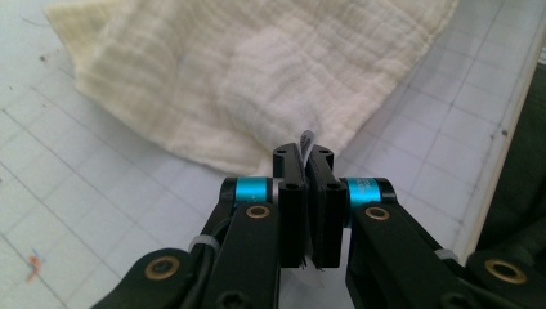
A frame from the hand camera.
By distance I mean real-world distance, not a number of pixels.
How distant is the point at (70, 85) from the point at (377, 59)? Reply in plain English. The point at (377, 59) and the point at (70, 85) are 18.2 cm apart.
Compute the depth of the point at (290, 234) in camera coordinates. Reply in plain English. In this image, the depth of the point at (290, 234) is roughly 8.0 cm.
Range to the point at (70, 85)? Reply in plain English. The z-distance from the camera to the point at (70, 85) is 17.0 cm.
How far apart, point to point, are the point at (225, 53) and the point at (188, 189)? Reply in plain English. As the crow flies, the point at (225, 53) to the point at (188, 189) is 7.8 cm.
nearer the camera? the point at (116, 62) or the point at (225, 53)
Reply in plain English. In the depth comparison of the point at (116, 62) and the point at (225, 53), the closer one is the point at (116, 62).
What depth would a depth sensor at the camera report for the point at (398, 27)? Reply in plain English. The scene depth at the point at (398, 27) is 14.2 cm.
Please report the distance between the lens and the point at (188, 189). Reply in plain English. Measured from the camera, the point at (188, 189) is 13.3 cm away.
